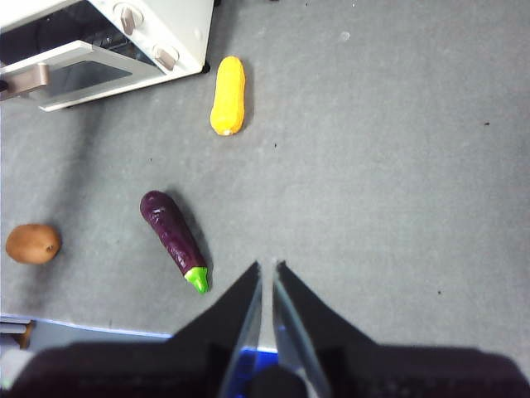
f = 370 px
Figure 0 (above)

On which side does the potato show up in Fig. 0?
left
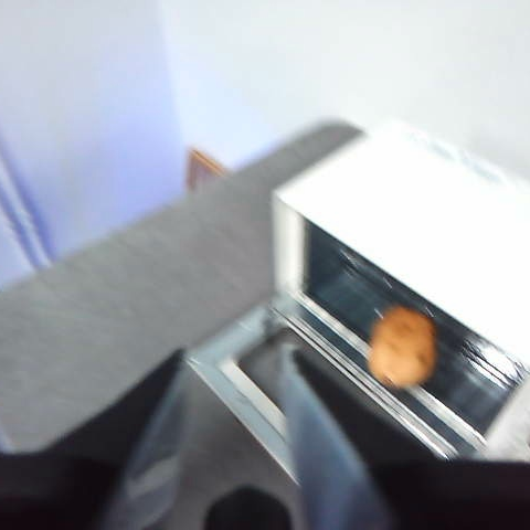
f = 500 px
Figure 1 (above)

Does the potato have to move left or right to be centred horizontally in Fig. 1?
left
